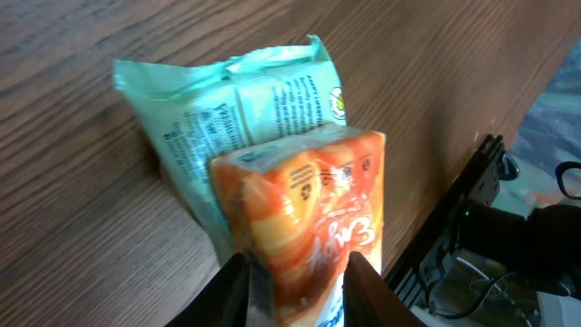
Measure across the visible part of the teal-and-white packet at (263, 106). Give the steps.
True span ≈ 7.0 cm
Opposite edges: (164, 165), (333, 65)
Apparent span = √((333 - 164)² + (165 - 65)²) = 196 px
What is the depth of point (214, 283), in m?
0.07
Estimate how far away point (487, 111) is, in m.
0.43
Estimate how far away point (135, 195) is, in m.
0.18
